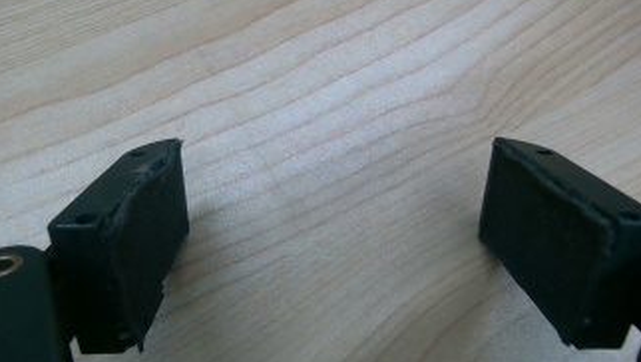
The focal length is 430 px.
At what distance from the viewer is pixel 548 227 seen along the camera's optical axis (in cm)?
7.5

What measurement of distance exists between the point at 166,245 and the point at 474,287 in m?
0.07

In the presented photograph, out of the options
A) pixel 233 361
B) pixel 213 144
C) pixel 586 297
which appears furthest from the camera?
pixel 213 144

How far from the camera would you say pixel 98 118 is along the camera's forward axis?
111 millimetres

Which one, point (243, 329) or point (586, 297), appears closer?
point (586, 297)

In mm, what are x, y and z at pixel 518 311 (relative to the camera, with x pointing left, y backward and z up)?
(-43, -96, -29)

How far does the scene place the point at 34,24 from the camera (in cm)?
12.4

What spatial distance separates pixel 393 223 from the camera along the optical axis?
10.3 centimetres

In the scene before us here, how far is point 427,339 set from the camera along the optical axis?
9.3 centimetres

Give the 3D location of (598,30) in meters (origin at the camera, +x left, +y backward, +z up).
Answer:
(-0.084, -0.133, 0.046)

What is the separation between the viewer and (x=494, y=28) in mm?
131

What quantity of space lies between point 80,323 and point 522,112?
0.11 m

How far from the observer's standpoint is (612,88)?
12.4cm

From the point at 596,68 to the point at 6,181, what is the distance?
0.16 metres

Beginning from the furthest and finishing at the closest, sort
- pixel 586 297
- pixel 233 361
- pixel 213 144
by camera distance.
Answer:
pixel 213 144 > pixel 233 361 > pixel 586 297

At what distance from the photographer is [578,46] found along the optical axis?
0.13 m

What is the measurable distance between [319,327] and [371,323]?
0.037 ft

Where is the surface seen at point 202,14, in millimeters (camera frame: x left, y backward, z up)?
(36, -128, 50)

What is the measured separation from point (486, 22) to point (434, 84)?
0.03 metres

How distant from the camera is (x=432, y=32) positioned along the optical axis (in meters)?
0.13

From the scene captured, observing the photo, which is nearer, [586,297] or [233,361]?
[586,297]

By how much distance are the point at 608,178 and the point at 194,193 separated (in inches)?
4.10

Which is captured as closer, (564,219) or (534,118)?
(564,219)
